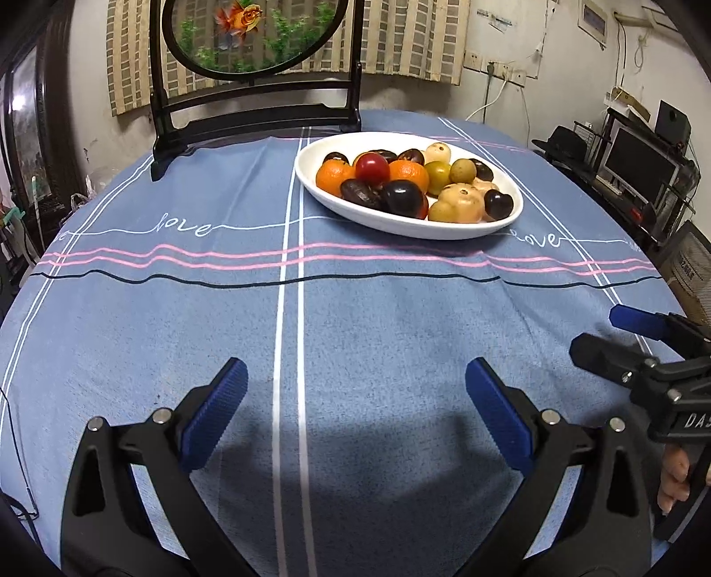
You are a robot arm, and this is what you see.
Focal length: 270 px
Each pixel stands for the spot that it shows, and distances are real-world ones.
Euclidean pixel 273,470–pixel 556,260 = 0.292 m.
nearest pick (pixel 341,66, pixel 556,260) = Pixel 556,260.
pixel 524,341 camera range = 0.159 m.
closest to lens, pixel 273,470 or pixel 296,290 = Pixel 273,470.
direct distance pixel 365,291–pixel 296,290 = 0.047 m.
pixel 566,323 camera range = 0.169 m.
